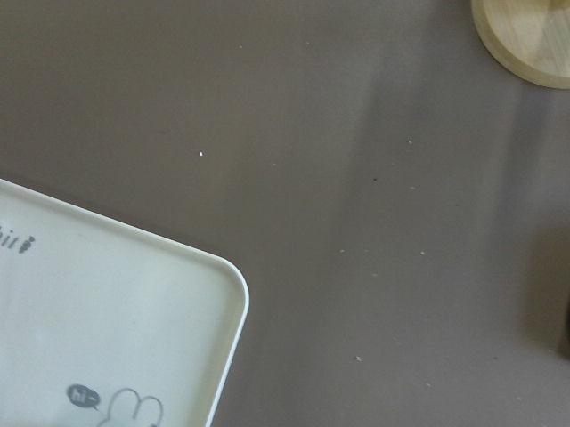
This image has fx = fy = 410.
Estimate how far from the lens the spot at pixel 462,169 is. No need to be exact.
About 13 in.
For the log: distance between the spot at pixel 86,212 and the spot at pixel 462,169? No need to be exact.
About 12 in.
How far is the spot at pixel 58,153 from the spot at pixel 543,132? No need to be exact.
About 16 in.
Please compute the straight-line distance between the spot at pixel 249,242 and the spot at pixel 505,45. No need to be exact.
About 11 in.
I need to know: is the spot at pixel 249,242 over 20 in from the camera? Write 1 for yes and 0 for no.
0
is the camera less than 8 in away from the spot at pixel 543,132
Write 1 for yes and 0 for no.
0
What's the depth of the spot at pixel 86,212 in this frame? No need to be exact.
About 13 in.
